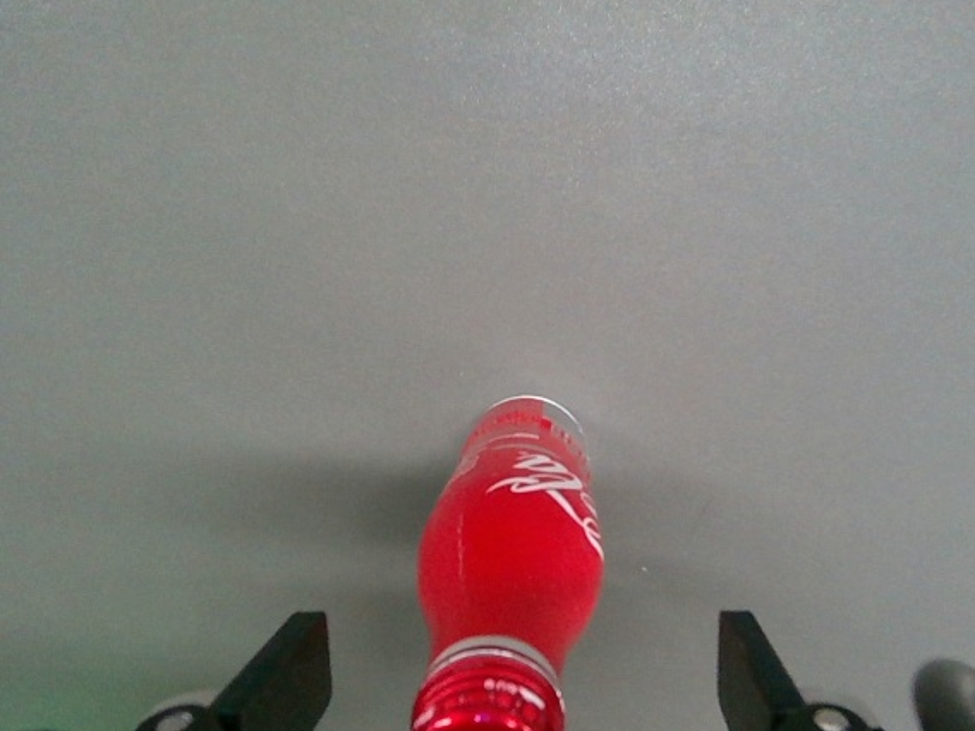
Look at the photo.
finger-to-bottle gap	0.02m
